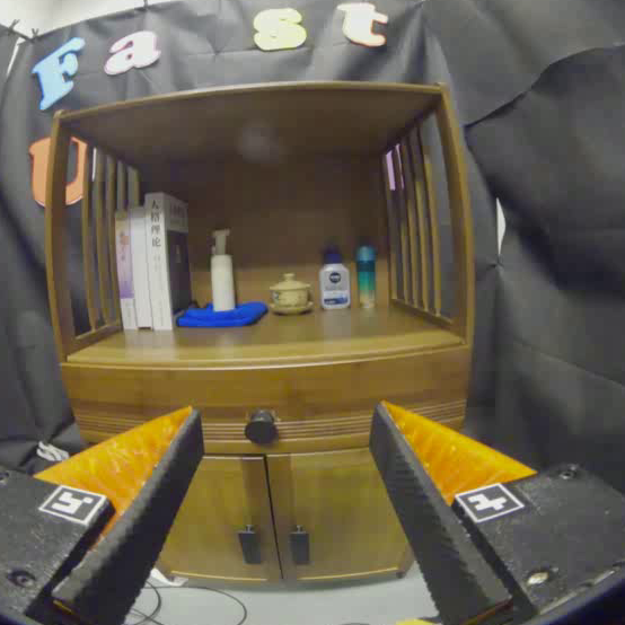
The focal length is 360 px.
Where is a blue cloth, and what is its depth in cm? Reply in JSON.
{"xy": [201, 317], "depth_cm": 62.6}
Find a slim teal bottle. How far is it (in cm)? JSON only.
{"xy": [366, 249], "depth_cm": 71.5}
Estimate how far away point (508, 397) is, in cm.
82.8
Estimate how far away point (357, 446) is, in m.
0.40
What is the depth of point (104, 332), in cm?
53.0
